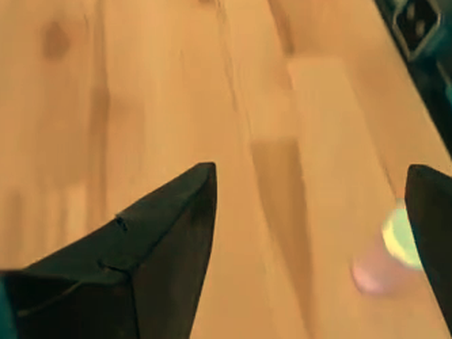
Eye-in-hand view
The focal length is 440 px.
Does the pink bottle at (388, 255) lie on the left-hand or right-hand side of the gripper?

right

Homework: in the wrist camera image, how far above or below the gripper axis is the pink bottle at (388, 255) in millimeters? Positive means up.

-73

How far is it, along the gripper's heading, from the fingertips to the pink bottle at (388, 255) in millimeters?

66

